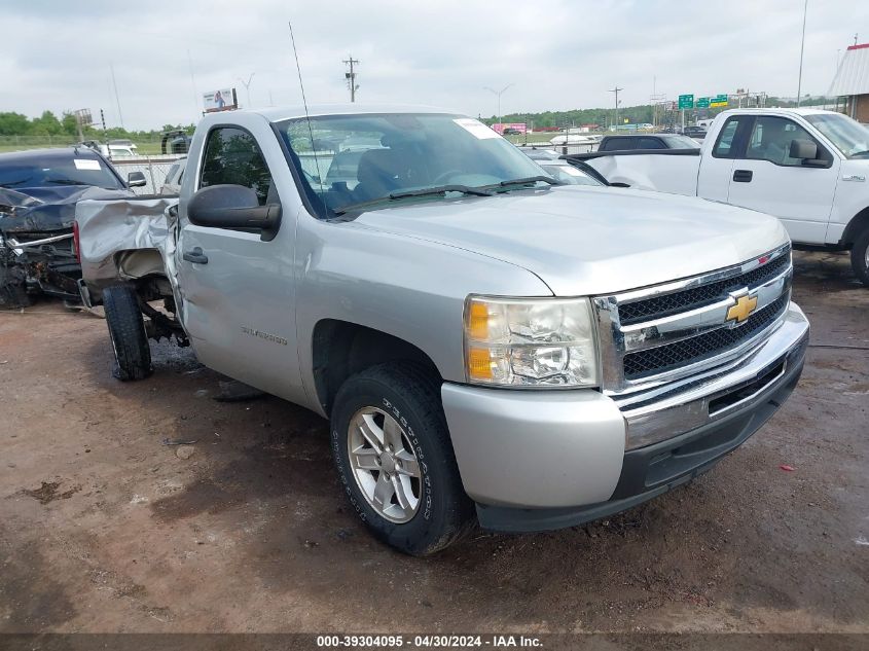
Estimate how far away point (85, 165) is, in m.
9.70
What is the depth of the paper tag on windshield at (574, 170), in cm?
677.3
